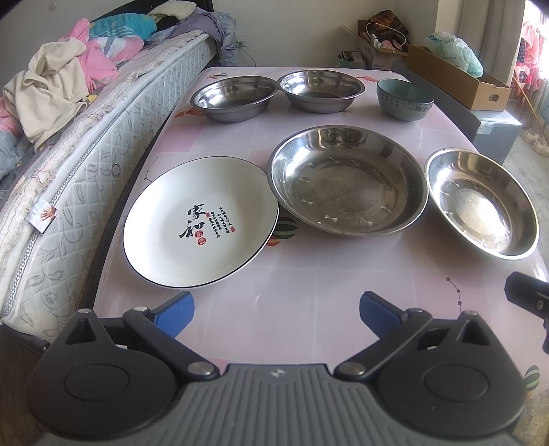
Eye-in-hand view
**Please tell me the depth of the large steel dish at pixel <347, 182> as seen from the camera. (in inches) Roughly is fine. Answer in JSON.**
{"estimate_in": 13}

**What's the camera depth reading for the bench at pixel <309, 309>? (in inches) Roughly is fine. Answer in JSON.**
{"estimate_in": 9}

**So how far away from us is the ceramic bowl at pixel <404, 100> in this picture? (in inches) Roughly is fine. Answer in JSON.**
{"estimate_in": 14}

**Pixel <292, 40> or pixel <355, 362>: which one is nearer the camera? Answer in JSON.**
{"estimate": "pixel <355, 362>"}

